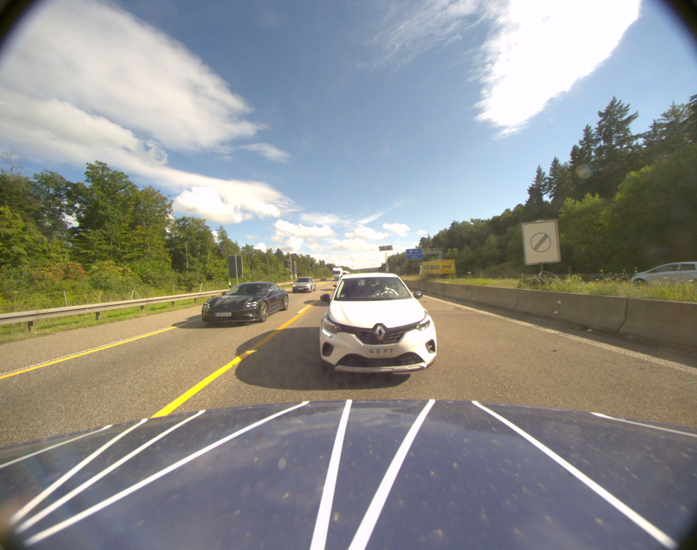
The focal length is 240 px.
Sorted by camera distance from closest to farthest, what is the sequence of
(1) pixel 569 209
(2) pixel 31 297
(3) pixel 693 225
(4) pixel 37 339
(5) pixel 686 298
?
(5) pixel 686 298
(4) pixel 37 339
(2) pixel 31 297
(3) pixel 693 225
(1) pixel 569 209

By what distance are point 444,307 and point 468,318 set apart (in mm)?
2683

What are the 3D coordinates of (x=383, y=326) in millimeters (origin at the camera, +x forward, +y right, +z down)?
(3453, 477, 693)

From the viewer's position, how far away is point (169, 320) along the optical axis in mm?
10372

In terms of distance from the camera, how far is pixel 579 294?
7.15 meters

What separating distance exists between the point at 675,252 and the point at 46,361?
135ft

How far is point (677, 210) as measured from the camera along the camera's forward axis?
65.0 feet

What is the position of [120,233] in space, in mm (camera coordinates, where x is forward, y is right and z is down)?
(53834, -50476, -9697)

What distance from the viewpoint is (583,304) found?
6.58 meters

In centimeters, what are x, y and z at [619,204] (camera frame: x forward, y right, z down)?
(2521, 2774, -755)

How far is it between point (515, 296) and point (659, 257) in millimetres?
27046

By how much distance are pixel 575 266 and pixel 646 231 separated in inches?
352

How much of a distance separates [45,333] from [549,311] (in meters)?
16.2

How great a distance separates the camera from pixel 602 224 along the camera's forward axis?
90.5ft

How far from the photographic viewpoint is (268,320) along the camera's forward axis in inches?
376

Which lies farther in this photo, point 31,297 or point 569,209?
point 569,209

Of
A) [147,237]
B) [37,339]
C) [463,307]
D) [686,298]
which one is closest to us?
[686,298]

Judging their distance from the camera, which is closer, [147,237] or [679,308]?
[679,308]

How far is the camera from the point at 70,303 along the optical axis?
14.3m

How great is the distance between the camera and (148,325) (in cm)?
929

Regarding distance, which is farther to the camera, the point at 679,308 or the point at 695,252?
the point at 695,252

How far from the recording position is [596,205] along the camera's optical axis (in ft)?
92.6

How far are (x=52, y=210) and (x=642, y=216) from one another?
9545cm
